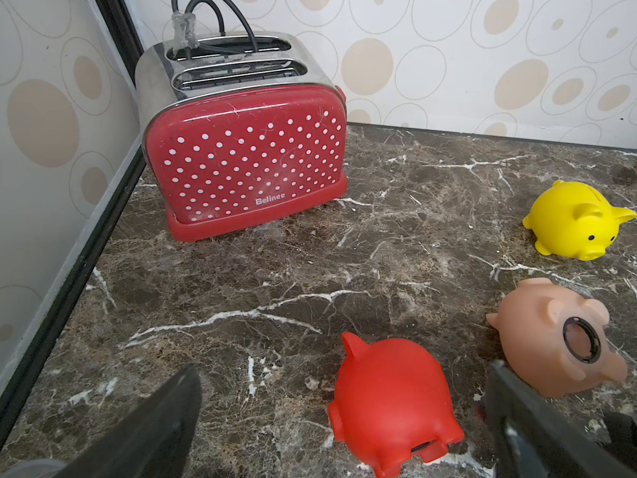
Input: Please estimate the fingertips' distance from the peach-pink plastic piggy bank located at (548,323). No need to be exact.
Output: 31 centimetres, roughly.
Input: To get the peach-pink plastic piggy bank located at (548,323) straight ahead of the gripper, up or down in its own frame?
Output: Move the gripper down.
